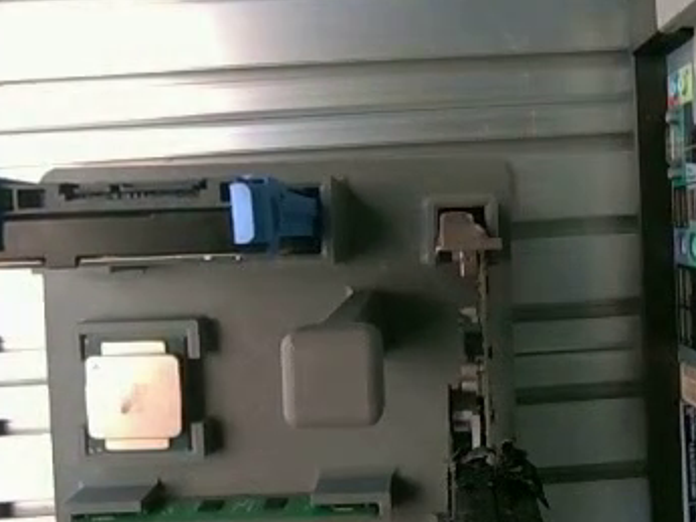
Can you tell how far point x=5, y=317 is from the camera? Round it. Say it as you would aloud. forty-one centimetres
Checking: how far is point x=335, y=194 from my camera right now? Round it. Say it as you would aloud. thirty-five centimetres
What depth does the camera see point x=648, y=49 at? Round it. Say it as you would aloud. thirty-four centimetres
